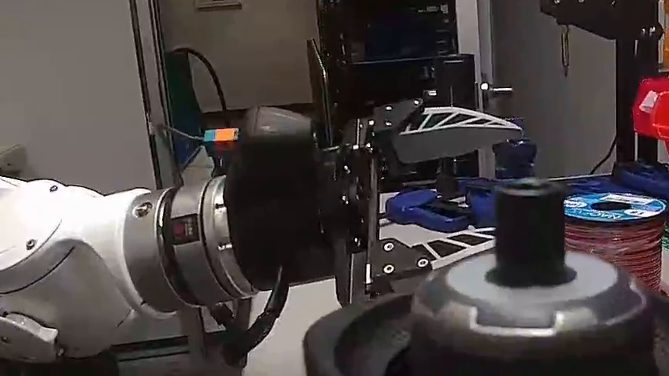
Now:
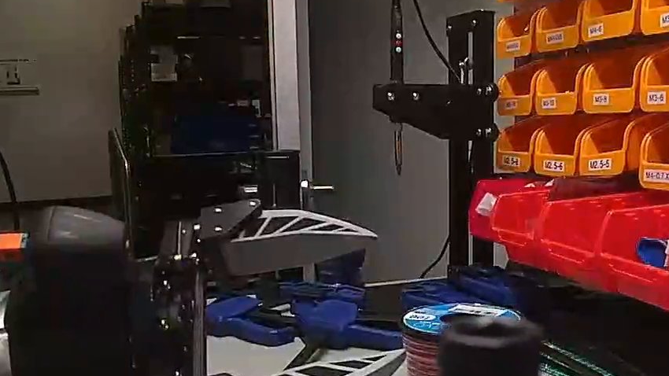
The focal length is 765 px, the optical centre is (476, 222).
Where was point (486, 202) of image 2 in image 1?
[648, 100]
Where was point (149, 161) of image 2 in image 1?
[346, 69]
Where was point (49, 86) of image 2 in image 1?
[251, 0]
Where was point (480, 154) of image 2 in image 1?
[646, 53]
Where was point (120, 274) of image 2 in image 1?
[309, 160]
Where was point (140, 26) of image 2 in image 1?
out of view
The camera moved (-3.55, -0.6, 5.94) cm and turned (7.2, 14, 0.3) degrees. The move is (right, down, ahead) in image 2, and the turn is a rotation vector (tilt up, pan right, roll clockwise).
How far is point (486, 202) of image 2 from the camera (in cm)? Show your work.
In image 1: (648, 100)
Lens distortion: small
Corrected for the turn = (648, 100) rotated by (-7.2, -14, -0.3) degrees = (457, 199)
Disparity in x = 457 − 486 = -29 px
Pixels from centre = 457 − 476 = -19 px
Depth = (focal length × move right − pixels from centre × move ahead) ÷ disparity = (765 × (-3.55) − (-19) × 5.94) ÷ (-29) = (-2715.75 − (-112.86)) ÷ (-29) = -2602.89 ÷ (-29) = 89.8 cm
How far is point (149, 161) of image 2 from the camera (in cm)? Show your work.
In image 1: (346, 69)
Lens distortion: small
Corrected for the turn = (346, 69) rotated by (-7.2, -14, -0.3) degrees = (145, 161)
Disparity in x = 145 − 149 = -4 px, too small to triangulate
Depth ≈ 382.7 cm
